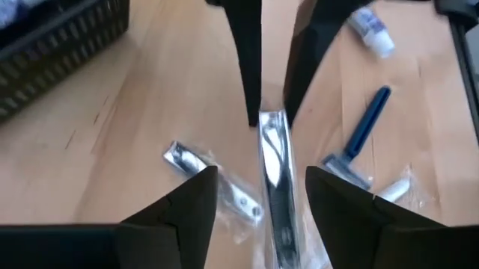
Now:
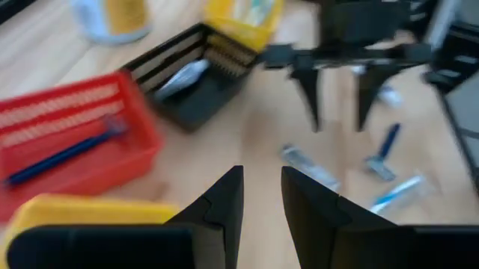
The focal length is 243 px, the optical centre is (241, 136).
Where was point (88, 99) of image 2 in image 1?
out of view
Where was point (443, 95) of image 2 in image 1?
[462, 33]
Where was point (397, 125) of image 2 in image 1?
[385, 93]
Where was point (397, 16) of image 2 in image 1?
moved
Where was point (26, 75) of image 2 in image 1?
out of view
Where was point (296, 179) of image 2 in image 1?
on the gripper
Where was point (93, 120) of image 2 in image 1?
out of view
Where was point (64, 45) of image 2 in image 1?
out of view
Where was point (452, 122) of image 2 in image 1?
[467, 78]
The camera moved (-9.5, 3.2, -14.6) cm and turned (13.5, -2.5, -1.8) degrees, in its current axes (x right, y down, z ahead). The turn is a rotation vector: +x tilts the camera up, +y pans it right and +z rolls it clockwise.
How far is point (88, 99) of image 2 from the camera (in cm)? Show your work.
Same point in image 1: out of view, so can't triangulate
Depth by eye ≈ 26.2 cm
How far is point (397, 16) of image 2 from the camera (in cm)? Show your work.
Same point in image 1: it moved, so can't triangulate
Depth by eye ≈ 20.4 cm
